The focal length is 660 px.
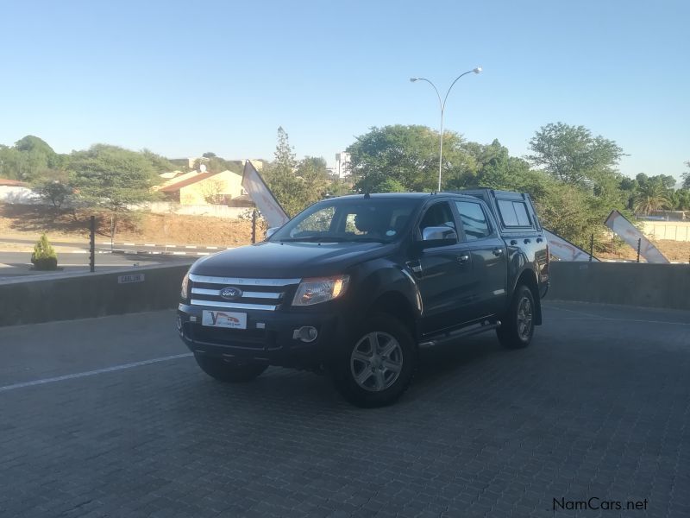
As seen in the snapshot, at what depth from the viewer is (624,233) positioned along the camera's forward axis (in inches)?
727

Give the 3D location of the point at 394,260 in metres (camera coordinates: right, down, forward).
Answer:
(0.44, 0.01, 5.85)

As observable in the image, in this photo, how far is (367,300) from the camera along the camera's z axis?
5.42 m

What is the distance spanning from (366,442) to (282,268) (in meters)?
1.50

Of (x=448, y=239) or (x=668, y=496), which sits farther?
(x=448, y=239)

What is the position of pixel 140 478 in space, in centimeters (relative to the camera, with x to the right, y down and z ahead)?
(-127, 136, 411)

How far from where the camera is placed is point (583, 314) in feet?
45.3

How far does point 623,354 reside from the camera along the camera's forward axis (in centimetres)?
820

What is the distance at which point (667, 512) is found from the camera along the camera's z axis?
3684mm

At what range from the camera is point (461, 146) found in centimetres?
6844

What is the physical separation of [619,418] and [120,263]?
82.7 feet

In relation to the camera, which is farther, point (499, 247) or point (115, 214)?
point (115, 214)

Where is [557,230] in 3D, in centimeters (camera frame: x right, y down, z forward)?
(1122, -153, 3500)

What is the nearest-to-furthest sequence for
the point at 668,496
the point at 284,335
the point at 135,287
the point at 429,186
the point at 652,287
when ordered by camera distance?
the point at 668,496 → the point at 284,335 → the point at 135,287 → the point at 652,287 → the point at 429,186

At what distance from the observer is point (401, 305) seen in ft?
19.3

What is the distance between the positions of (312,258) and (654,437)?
115 inches

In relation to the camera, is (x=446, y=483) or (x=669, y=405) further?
(x=669, y=405)

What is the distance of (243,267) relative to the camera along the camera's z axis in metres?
5.43

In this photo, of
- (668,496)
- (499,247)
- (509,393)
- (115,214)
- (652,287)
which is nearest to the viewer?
(668,496)

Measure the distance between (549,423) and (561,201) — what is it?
107 feet

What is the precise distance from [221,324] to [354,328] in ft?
3.55

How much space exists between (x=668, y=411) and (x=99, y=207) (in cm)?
4687

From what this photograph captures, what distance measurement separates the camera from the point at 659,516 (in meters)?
3.63
